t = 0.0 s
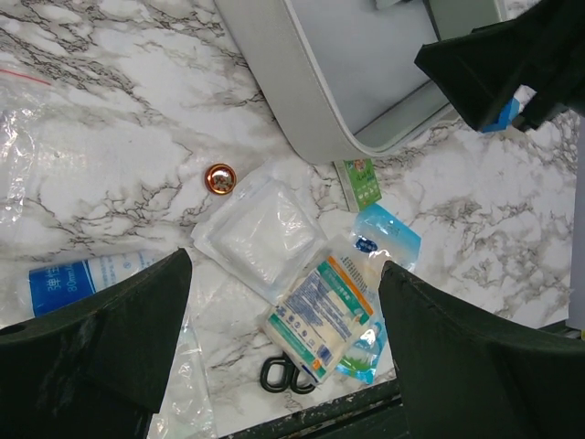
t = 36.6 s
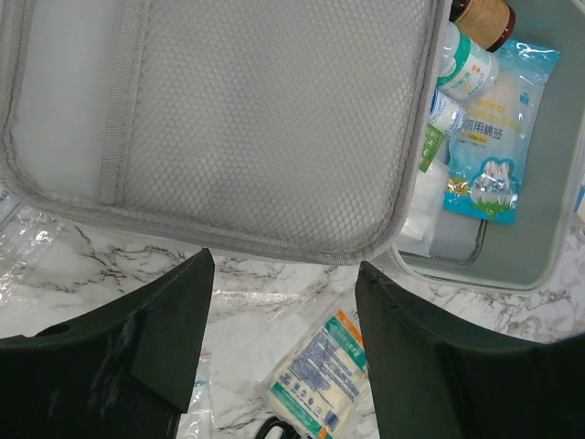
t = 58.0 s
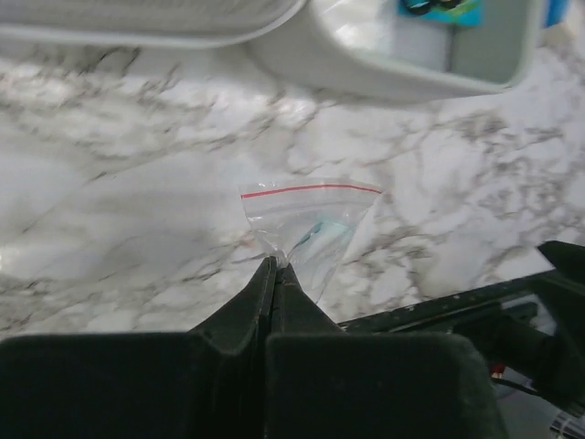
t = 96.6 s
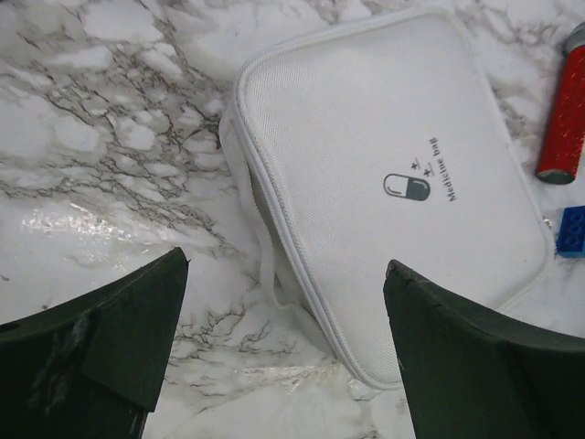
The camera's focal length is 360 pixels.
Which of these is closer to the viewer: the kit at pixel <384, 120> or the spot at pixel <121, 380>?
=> The spot at pixel <121, 380>.
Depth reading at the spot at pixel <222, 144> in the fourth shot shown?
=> About 30.7 centimetres.
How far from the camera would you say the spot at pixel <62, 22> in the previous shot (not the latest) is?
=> About 16.0 centimetres.
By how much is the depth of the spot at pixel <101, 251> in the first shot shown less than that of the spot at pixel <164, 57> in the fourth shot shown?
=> 4.2 centimetres.
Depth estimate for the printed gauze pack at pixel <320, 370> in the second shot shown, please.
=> About 30.5 centimetres.
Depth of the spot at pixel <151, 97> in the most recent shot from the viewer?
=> About 29.5 centimetres.
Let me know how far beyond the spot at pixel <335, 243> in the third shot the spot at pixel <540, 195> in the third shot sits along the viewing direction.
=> About 32.4 centimetres.
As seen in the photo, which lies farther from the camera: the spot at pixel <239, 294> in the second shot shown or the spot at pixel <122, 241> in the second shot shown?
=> The spot at pixel <239, 294> in the second shot shown.
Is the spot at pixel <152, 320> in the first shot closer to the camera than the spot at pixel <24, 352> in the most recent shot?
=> No.
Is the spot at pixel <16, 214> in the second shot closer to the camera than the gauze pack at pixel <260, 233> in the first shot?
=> Yes.
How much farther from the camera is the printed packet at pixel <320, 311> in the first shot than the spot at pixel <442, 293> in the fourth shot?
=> 24.8 centimetres.
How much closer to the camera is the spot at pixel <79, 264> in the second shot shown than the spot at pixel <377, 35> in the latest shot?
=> 5.3 centimetres.
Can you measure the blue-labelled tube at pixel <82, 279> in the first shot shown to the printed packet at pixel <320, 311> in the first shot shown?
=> About 20.7 centimetres.
